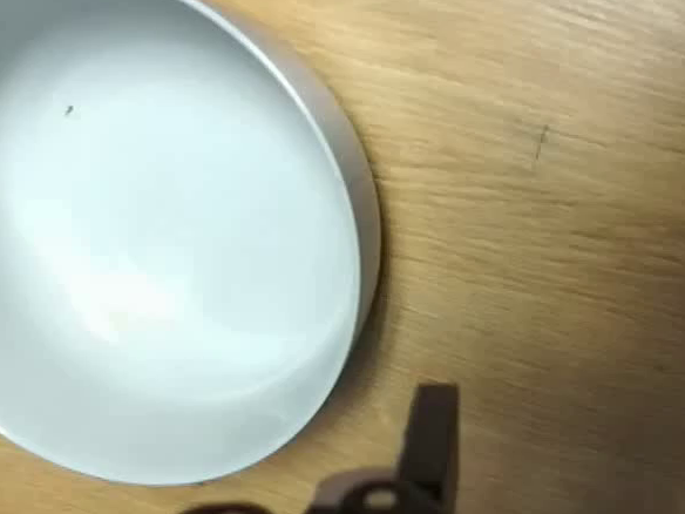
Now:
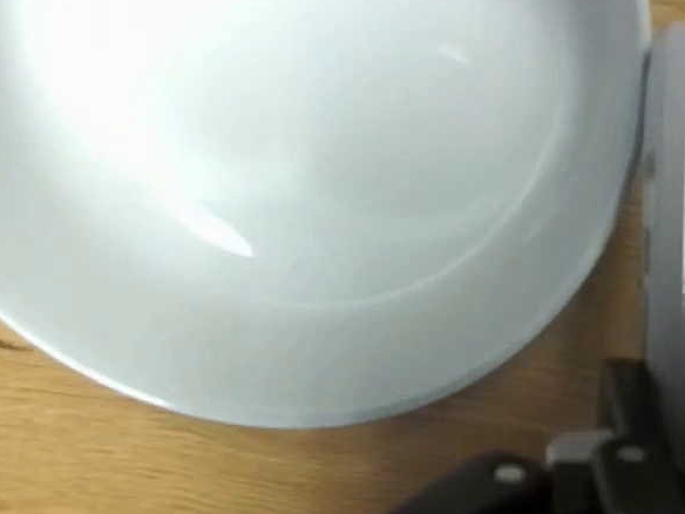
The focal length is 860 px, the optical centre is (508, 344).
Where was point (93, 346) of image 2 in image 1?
[2, 406]
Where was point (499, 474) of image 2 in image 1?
on the gripper
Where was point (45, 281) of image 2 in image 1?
out of view
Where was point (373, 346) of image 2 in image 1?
[203, 430]
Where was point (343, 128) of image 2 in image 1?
[213, 270]
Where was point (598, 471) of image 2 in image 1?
on the gripper
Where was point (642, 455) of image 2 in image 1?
on the gripper
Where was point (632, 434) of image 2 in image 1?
on the gripper
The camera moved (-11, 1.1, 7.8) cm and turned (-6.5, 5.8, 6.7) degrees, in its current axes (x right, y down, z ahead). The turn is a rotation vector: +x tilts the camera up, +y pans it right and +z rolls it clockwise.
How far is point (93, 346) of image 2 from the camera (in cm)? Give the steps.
Same point in image 1: (2, 406)
Lens distortion: small
With the camera's turn undone = (2, 406) rotated by (6.5, -5.8, -6.7) degrees = (-114, 377)
Parallax in x = -114 - 93 = -207 px
Pixels from centre = -114 - 508 = -622 px
Depth = (focal length × move right - pixels from centre × move ahead) / parallax = (860 × (-11) - (-622) × 7.8) / (-207) = (-9460 - (-4851.6)) / (-207) = -4608.4 / (-207) = 22.3 cm
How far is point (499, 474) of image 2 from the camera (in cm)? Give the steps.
Same point in image 1: it moves with the camera, so can't triangulate
Depth by eye ≈ 12.3 cm
